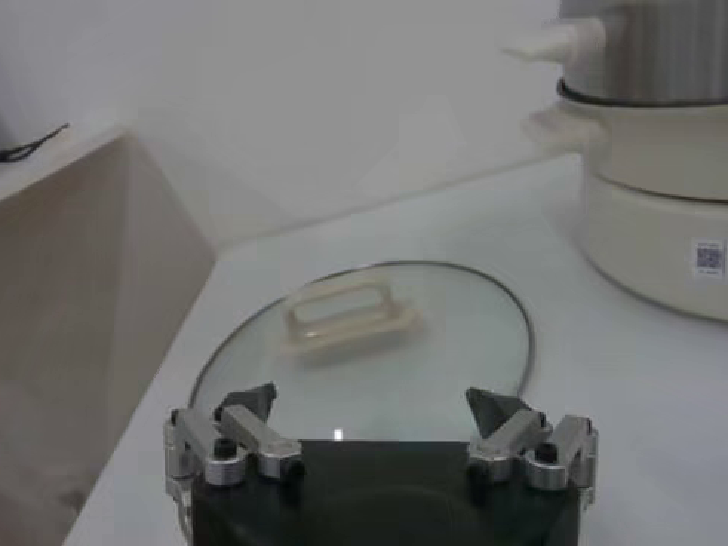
Prompt: what is distance of the point at [558, 134] to the camera
a) 212 mm
b) 543 mm
c) 132 mm
d) 339 mm
Response: d)

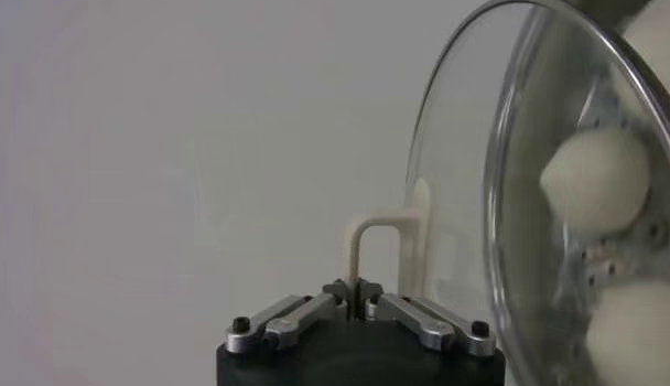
Prompt: what is distance of the point at [153, 306] to the camera
a) 1069 mm
b) 253 mm
c) 520 mm
Response: c)

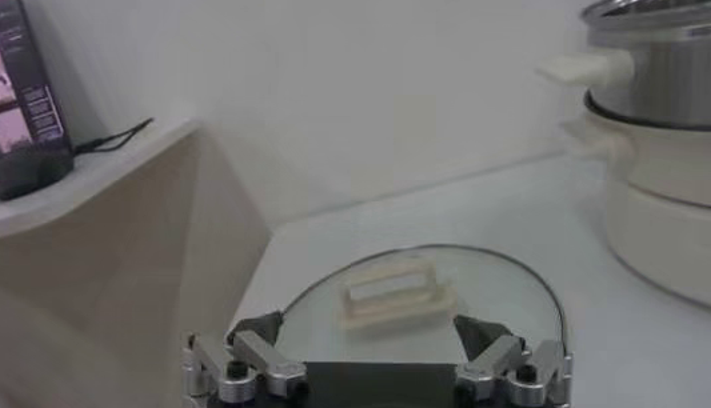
Prompt: what is distance of the point at [3, 47] to the camera
a) 182 mm
b) 278 mm
c) 646 mm
d) 424 mm
Response: c)

